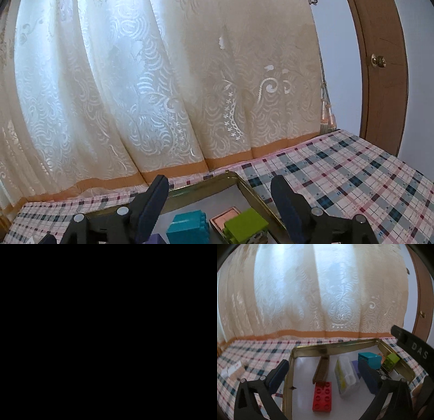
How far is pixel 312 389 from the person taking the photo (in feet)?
0.491

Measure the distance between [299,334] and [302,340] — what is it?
3.2cm

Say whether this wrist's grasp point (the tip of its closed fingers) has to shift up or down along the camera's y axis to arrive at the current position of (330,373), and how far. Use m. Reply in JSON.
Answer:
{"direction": "down", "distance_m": 0.056}

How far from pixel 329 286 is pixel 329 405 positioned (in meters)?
0.323

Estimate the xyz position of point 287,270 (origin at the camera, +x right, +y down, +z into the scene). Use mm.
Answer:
(-139, -255, 222)

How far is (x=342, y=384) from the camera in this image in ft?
0.430

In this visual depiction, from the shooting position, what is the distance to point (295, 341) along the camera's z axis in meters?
0.332

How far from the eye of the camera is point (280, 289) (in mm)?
268

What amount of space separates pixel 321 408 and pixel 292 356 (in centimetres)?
13.8

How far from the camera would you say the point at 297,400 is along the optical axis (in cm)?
12.3

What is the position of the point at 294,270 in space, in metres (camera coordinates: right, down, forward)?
(-0.102, -0.235, 0.209)

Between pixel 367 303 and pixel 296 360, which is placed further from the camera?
pixel 367 303

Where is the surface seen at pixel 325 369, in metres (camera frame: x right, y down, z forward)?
(0.005, 0.071, 0.169)

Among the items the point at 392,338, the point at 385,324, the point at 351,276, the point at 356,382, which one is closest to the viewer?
the point at 356,382

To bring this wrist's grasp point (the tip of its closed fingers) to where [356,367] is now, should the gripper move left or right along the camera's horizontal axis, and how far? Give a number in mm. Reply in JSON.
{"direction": "right", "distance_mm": 70}

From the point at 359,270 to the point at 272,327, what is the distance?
42.1 cm

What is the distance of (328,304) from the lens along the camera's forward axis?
11.15 inches

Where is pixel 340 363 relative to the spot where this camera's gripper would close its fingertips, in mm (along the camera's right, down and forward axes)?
(35, 18, 24)

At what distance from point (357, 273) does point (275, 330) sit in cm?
40.5

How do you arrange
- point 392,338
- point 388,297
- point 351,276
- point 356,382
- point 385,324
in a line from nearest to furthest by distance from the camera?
point 356,382 → point 351,276 → point 388,297 → point 385,324 → point 392,338

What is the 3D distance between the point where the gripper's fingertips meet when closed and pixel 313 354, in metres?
0.108

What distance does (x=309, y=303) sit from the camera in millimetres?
270

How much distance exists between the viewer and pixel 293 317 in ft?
1.026

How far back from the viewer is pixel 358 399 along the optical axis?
124mm

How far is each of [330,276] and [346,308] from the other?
0.131 m

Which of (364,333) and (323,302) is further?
(364,333)

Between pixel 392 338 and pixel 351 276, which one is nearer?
pixel 351 276
